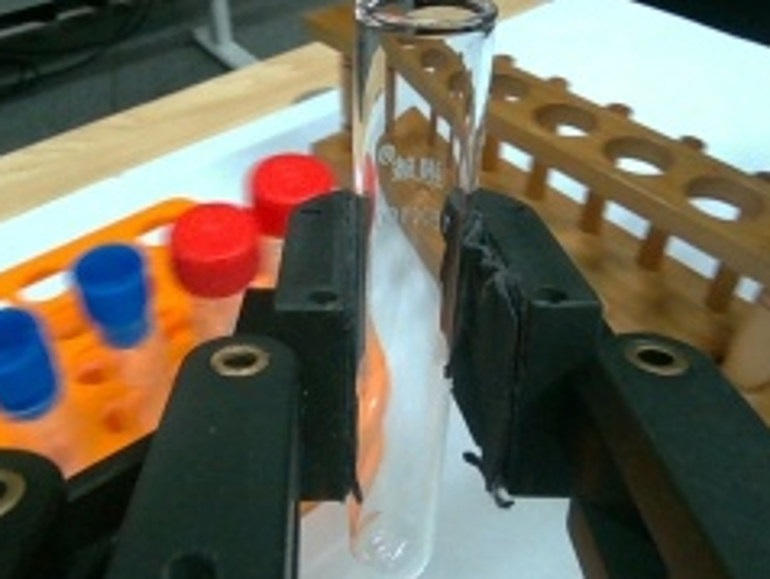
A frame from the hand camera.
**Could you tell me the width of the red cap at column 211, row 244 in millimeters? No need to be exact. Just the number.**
17

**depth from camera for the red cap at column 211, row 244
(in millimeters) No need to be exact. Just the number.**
148

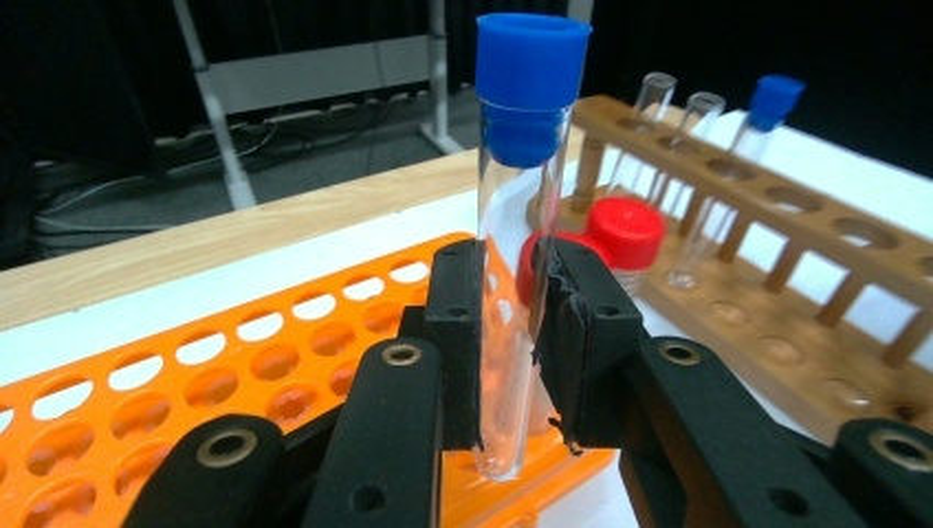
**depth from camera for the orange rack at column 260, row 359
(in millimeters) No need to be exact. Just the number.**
181

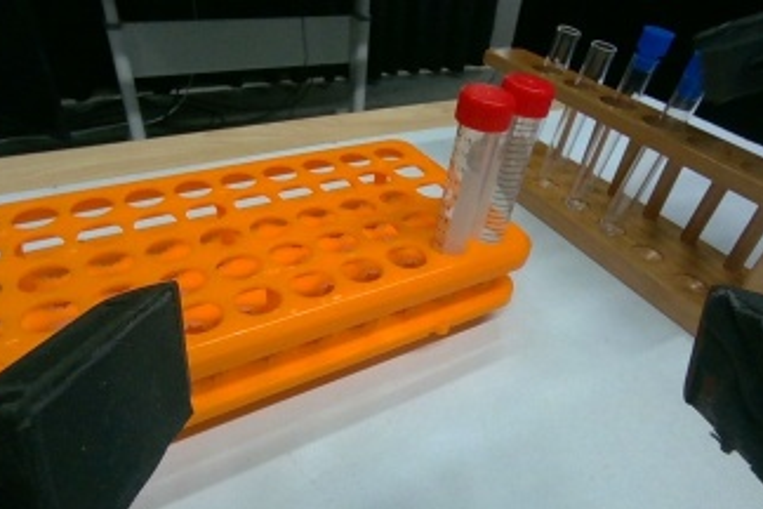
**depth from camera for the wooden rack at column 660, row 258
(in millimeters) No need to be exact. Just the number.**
307

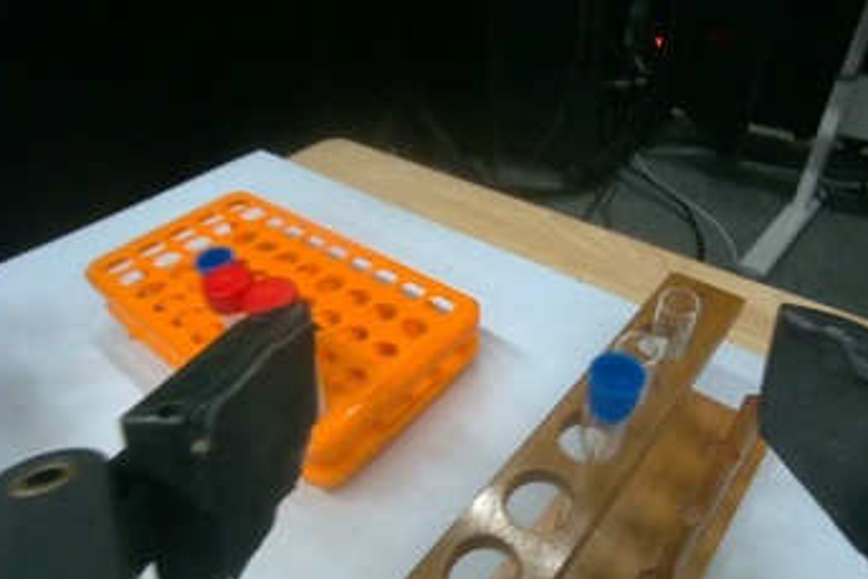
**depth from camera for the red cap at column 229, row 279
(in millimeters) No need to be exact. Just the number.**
217

